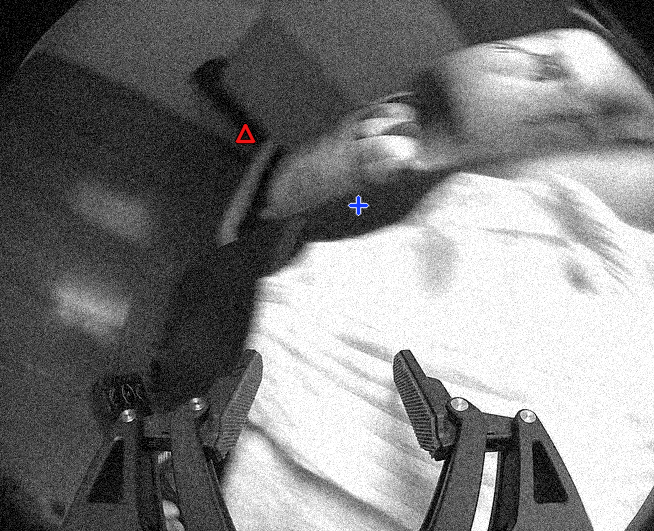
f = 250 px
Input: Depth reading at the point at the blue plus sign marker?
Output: about 291 mm
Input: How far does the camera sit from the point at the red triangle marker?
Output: about 903 mm
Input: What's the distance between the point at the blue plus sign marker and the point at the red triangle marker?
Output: about 921 mm
